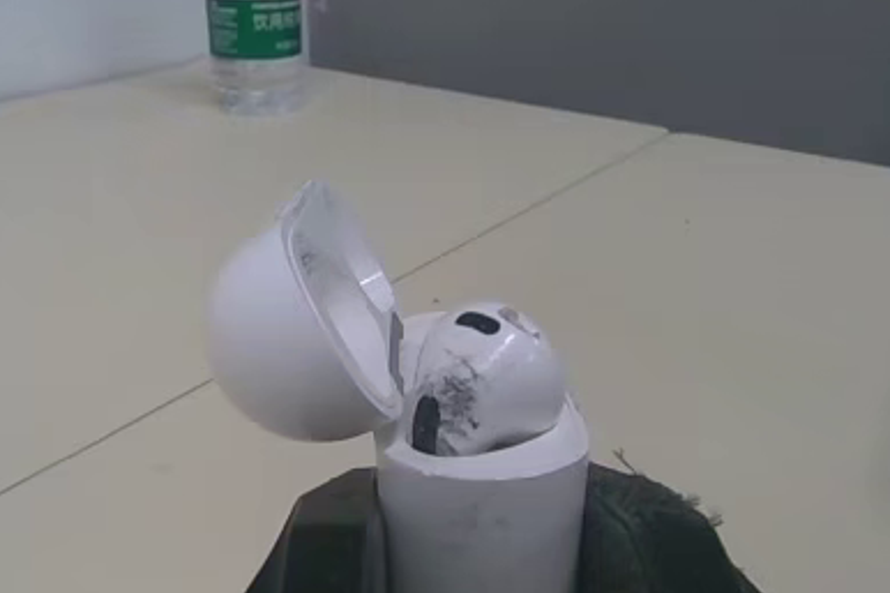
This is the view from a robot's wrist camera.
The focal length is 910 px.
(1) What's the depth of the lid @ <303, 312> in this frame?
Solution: About 0.07 m
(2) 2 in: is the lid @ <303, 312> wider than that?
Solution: No
